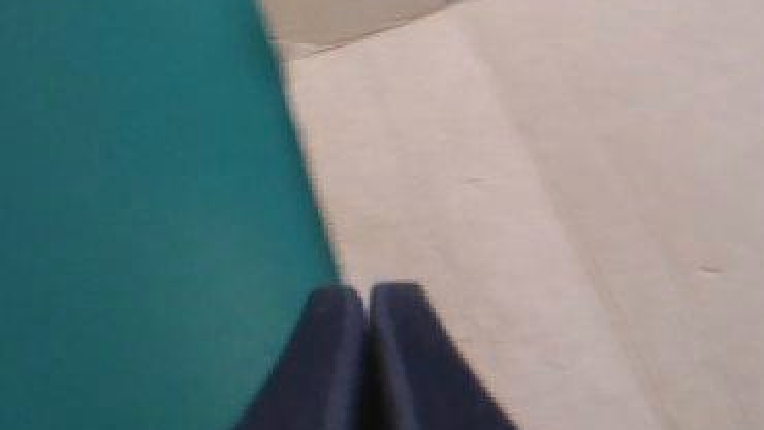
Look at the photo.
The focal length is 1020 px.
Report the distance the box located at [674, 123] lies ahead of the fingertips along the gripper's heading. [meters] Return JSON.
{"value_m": 0.297}
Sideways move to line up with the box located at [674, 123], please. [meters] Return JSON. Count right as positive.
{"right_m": 0.135}
